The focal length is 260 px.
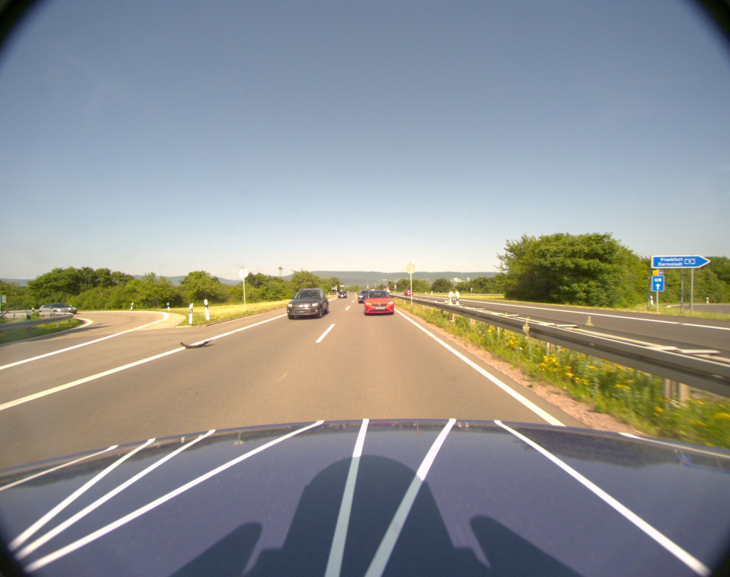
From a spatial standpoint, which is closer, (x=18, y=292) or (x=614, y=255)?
(x=614, y=255)

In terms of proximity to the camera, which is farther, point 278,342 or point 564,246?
point 564,246

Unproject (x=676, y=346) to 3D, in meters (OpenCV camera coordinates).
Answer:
(9.06, 1.60, 7.50)

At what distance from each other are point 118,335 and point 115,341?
2.31 meters

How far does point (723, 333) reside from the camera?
902 centimetres

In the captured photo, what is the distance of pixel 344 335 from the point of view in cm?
925

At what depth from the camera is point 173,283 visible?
1851 inches

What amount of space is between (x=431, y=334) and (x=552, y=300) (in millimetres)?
24364

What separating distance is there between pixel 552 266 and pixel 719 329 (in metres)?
14.9

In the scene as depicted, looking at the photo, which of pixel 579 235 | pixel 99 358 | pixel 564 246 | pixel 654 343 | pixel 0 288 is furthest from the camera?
pixel 0 288

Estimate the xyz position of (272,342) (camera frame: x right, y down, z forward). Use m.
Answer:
(-3.08, 1.68, 8.43)

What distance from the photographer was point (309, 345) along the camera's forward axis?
25.8 ft

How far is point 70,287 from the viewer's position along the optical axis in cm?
5569

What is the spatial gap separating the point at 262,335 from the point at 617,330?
1378 cm

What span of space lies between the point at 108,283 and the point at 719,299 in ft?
397

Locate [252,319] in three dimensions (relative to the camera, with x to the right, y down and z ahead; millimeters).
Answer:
(-7100, 1731, 15981)

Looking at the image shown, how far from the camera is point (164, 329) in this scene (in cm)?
1319

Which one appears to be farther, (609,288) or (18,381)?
(609,288)

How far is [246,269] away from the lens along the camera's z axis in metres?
18.5

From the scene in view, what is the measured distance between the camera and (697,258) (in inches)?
573

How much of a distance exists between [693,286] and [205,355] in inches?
2917

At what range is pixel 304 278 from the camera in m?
72.0

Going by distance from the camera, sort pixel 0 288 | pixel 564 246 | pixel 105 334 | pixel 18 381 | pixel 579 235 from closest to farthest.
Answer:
pixel 18 381
pixel 105 334
pixel 564 246
pixel 579 235
pixel 0 288
